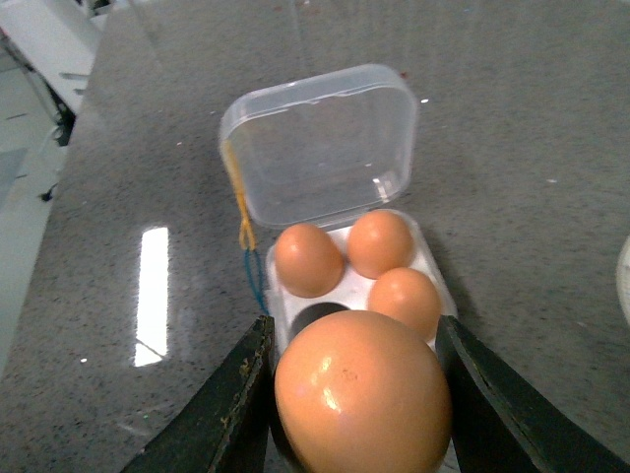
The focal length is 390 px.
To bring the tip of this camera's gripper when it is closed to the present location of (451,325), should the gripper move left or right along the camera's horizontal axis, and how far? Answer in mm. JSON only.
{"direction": "right", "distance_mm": 24}

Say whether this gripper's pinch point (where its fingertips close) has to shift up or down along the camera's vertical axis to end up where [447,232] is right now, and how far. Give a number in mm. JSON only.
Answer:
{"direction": "up", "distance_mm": 29}

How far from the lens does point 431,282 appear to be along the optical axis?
0.679ft

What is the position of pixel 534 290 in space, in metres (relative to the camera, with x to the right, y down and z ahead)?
(0.140, 0.031, 0.250)

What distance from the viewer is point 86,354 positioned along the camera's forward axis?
27.0 centimetres

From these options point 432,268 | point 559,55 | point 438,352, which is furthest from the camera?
point 559,55

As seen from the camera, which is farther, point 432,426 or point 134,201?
point 134,201

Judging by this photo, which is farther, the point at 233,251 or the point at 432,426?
the point at 233,251

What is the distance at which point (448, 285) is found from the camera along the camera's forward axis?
0.261 metres

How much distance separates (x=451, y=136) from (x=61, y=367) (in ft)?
1.164

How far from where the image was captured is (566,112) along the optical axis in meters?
0.347

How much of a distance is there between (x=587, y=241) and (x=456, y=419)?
243mm

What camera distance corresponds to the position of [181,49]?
527 mm

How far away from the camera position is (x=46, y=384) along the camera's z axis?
0.261 meters

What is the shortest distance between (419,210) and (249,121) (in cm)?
16.7

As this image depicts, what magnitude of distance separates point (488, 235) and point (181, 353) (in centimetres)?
22.8

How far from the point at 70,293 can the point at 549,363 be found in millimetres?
337

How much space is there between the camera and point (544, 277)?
25.4 cm

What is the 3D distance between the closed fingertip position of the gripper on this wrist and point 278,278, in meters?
0.146

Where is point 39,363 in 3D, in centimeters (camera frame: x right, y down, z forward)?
(-19.3, 8.5, 27.1)

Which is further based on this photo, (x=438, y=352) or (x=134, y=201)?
(x=134, y=201)

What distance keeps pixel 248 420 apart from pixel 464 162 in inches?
11.93

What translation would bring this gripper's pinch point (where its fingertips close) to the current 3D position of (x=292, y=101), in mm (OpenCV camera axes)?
(-18, -86, 76)

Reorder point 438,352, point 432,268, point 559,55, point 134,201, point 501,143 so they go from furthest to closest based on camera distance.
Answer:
point 559,55 > point 134,201 > point 501,143 > point 432,268 > point 438,352

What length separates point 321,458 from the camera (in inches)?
2.90

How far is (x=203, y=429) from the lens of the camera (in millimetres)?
64

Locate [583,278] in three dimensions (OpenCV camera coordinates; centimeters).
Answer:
(17.2, 2.4, 25.0)
